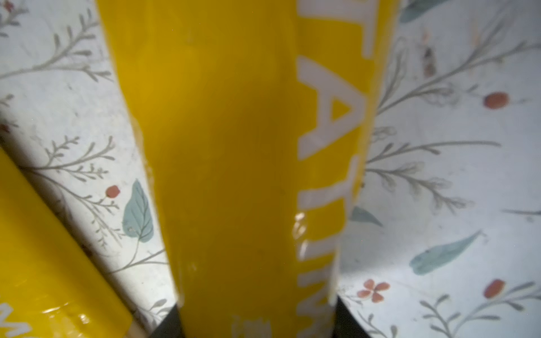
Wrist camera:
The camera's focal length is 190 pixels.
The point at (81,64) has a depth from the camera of eight centimetres.
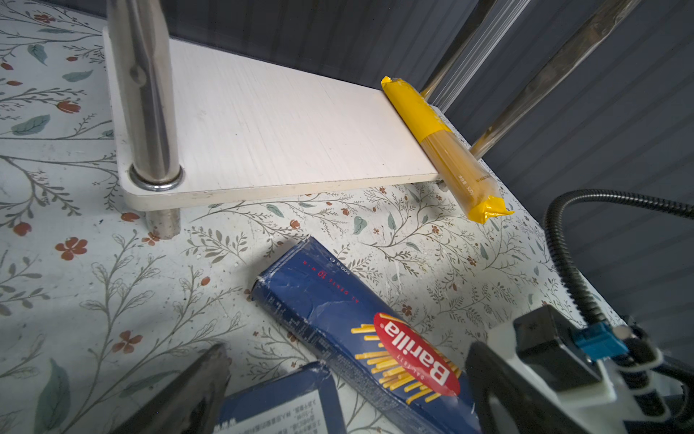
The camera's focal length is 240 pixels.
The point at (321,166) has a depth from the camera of twenty-six centimetres.
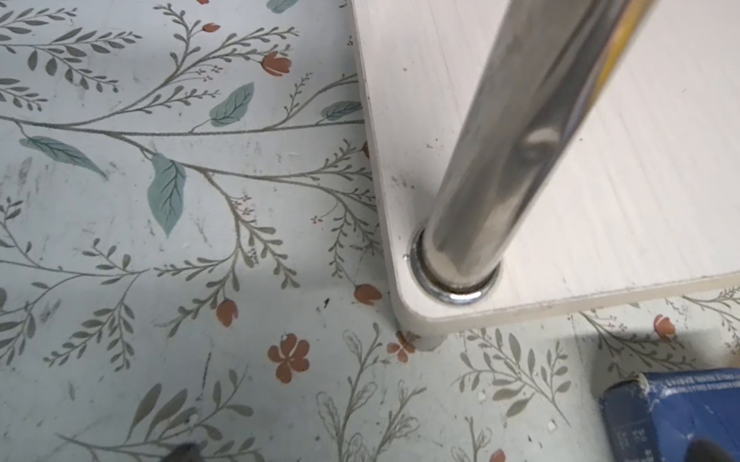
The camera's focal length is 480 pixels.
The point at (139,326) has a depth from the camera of twenty-one centimetres.
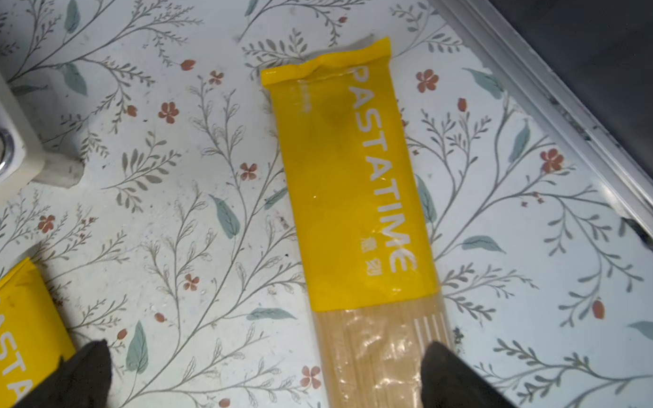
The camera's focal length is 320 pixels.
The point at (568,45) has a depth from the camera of twenty-eight centimetres.
